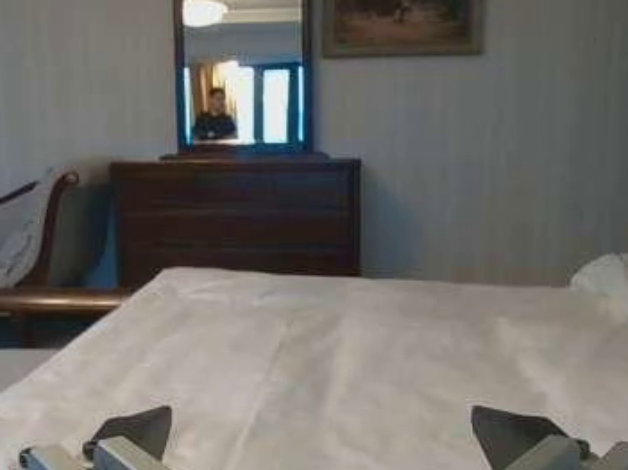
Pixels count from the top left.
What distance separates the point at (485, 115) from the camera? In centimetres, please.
356.5 cm.
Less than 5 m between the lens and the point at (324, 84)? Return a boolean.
True
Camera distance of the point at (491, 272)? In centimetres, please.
366.2 cm.
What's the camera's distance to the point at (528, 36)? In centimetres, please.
350.7 cm.
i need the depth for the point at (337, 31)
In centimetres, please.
352.6 cm.
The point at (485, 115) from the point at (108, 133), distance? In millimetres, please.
1913 mm.
